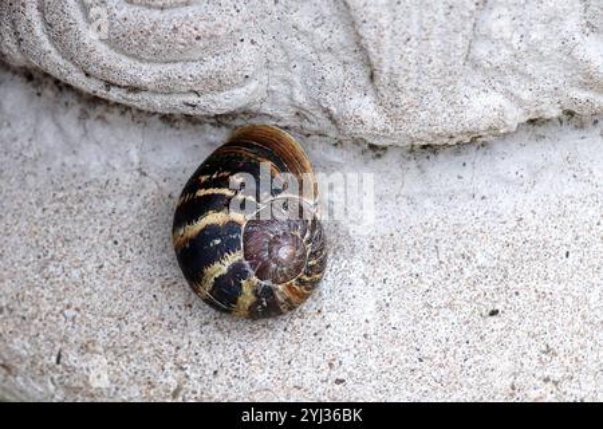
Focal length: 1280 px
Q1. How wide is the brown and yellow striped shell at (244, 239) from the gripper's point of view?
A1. The width across the brown and yellow striped shell at (244, 239) works out to 25 mm.

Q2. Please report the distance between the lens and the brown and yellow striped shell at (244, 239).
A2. Measured from the camera, the brown and yellow striped shell at (244, 239) is 214 mm away.

